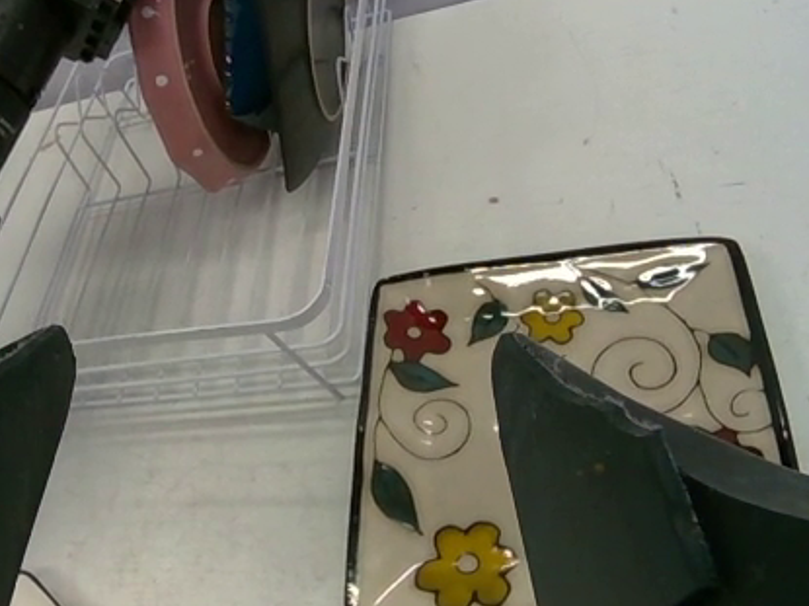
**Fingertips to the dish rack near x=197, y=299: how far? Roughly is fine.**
17 inches.

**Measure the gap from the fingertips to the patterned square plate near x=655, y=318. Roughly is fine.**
13 inches.

